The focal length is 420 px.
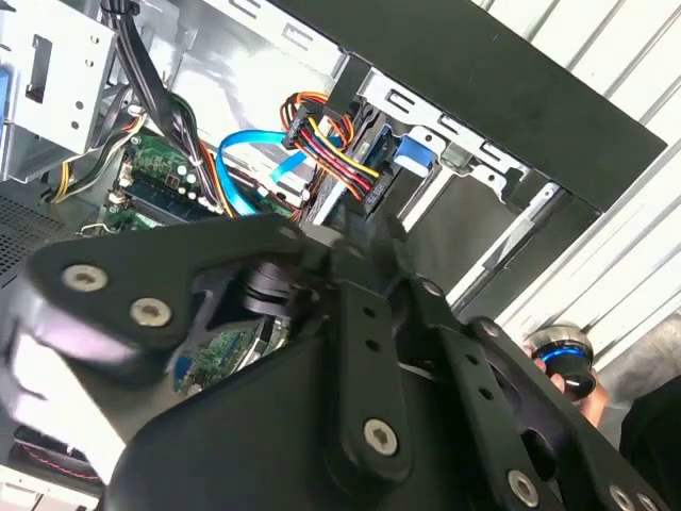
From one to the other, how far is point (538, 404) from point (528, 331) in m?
0.383

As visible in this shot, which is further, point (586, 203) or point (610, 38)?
point (610, 38)

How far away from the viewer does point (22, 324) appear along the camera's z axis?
64 millimetres

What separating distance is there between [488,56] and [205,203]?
0.834 feet

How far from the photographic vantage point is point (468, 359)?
0.310 feet

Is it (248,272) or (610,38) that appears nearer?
(248,272)

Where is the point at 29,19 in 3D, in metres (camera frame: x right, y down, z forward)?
(-0.124, -0.094, 0.168)

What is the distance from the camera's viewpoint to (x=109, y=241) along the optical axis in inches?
3.04

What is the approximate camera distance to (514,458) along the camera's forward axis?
0.070 meters

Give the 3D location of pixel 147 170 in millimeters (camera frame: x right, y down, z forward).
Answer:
(-161, -70, 354)

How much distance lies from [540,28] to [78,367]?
35.7 centimetres

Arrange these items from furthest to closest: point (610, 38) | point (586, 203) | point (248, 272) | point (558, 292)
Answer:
1. point (558, 292)
2. point (610, 38)
3. point (586, 203)
4. point (248, 272)

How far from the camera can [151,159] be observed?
0.349 metres

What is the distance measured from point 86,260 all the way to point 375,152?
0.156 metres

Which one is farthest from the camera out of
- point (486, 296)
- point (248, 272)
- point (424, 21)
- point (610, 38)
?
point (610, 38)

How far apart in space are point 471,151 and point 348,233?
0.081 meters

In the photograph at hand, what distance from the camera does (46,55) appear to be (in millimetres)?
175

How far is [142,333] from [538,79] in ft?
0.534

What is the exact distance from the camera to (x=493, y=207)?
256mm

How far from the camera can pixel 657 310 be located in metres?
0.422

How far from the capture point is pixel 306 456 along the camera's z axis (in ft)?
0.205

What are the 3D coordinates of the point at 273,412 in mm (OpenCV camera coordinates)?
(-10, 25, 67)

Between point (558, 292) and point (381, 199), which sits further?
point (558, 292)
